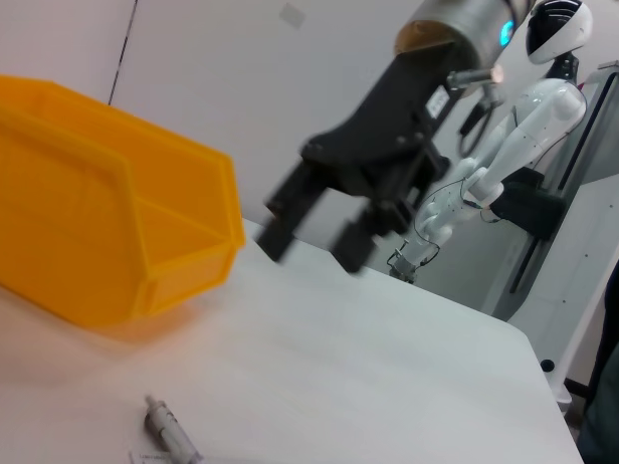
Can you tell me which is farther away, the point at (441, 202) or the plain pale wall located at (220, 78)? The point at (441, 202).
Depth check: which is nearer the camera, the point at (387, 252) or the point at (301, 329)? The point at (301, 329).
Find the distance between the point at (533, 261) and the camera. I need it in centimeters. 194.3 centimeters.
Where along the depth axis is the point at (327, 94), counting from the camera in centimeters? 78.0 centimeters.
